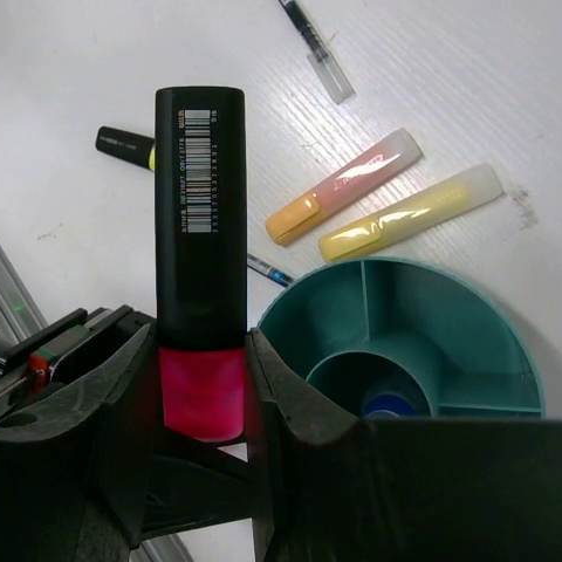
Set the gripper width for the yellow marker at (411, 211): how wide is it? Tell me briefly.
Approximately 2.5 cm.
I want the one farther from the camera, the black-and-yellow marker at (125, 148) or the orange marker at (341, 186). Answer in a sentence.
It would be the black-and-yellow marker.
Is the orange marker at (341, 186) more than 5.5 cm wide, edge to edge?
Nope
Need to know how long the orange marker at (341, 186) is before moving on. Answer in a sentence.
It measures roughly 11.7 cm.
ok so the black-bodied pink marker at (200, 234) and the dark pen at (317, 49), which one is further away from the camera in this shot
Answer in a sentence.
The dark pen is further.
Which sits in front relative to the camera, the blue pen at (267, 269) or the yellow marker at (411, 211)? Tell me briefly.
The yellow marker, it seems.
